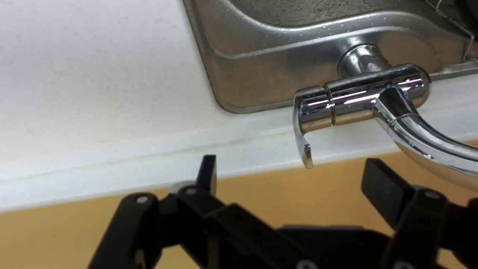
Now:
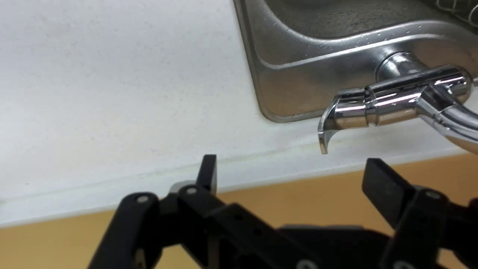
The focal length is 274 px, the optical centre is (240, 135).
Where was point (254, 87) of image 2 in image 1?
[207, 79]
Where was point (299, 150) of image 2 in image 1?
[259, 142]
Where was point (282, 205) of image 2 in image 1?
[238, 200]
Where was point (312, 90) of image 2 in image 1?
[271, 81]
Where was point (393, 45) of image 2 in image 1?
[356, 37]
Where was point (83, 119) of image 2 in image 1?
[15, 110]
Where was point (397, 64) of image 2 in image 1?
[359, 58]
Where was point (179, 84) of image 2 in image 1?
[123, 75]
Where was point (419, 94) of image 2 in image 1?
[377, 95]
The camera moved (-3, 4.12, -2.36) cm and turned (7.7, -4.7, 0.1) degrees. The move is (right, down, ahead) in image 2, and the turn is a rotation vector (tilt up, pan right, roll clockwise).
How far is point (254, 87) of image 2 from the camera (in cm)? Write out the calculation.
Same point in image 1: (207, 79)
Lens distortion: small
Corrected for the turn = (207, 79) rotated by (-7.7, 4.7, -0.1) degrees = (230, 117)
Shift in y = 117 − 87 = 30 px
Pixels from centre = 117 − 135 = -18 px
Depth = (focal length × move down − pixels from centre × move ahead) / shift = (274 × 4.12 − (-18) × (-2.36)) / 30 = (1128.88 − 42.48) / 30 = 1086.4 / 30 = 36.2 cm
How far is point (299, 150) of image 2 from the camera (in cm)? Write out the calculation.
Same point in image 1: (259, 142)
Lens distortion: small
Corrected for the turn = (259, 142) rotated by (-7.7, 4.7, -0.1) degrees = (282, 179)
Shift in y = 179 − 150 = 29 px
Pixels from centre = 179 − 135 = 44 px
Depth = (focal length × move down − pixels from centre × move ahead) / shift = (274 × 4.12 − 44 × (-2.36)) / 29 = (1128.88 − (-103.84)) / 29 = 1232.72 / 29 = 42.5 cm
